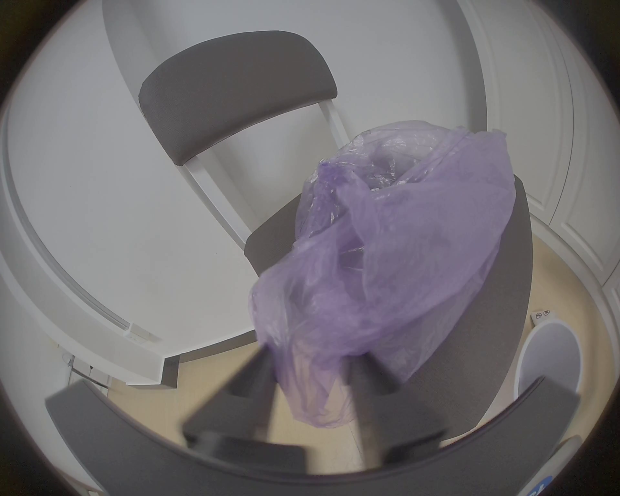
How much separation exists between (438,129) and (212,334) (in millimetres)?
812

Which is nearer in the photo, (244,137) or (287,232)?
(287,232)

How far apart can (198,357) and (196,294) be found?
0.507 m

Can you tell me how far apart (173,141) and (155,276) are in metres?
0.347

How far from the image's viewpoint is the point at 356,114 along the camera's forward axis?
1.579 feet

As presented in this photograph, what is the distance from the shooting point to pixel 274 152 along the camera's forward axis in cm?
50.4

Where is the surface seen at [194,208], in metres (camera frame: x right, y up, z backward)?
(-0.224, 0.078, -0.283)

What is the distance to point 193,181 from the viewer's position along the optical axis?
0.250 meters

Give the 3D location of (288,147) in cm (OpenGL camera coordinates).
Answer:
(-6.9, 33.9, -50.6)

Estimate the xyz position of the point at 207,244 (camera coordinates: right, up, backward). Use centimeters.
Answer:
(-22.4, 0.9, -33.4)

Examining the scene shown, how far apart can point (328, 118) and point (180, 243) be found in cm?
46.2

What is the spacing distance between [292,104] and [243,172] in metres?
0.316

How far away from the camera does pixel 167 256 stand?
0.320 m

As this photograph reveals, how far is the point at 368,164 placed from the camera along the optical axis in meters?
0.179

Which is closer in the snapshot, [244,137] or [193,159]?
[193,159]

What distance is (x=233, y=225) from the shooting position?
0.992 ft

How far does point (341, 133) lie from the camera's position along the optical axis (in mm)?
372

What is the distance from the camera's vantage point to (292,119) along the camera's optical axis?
0.453 meters

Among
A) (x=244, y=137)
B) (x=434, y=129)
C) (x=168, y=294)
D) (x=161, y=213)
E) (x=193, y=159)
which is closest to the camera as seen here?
(x=434, y=129)

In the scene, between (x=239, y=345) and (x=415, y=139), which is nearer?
(x=415, y=139)

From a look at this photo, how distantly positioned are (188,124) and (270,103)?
0.471 feet

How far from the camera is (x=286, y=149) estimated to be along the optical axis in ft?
1.667

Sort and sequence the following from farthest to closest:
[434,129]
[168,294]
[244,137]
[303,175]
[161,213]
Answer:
[303,175] > [244,137] > [168,294] > [161,213] > [434,129]
